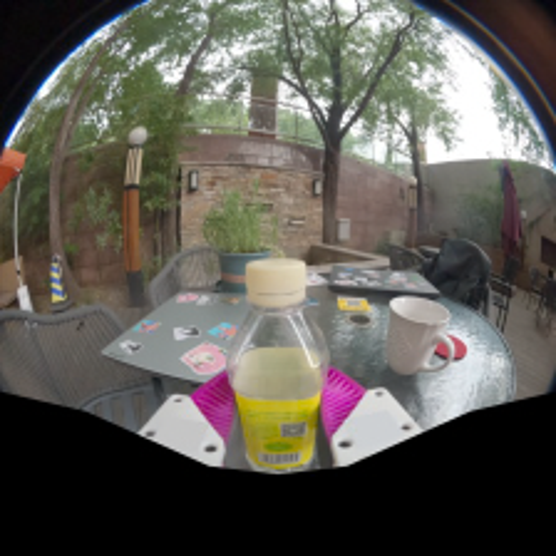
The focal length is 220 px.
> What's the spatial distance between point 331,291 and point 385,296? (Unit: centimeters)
Approx. 16.0 cm.
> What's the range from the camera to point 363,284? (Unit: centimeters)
Approx. 60.1 cm.
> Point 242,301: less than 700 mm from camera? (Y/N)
Y.
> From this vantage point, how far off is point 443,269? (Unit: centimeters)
Approx. 67.5 cm.
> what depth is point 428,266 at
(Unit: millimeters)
Approx. 794 mm.
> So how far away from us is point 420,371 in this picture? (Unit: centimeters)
Approx. 23.4 cm.
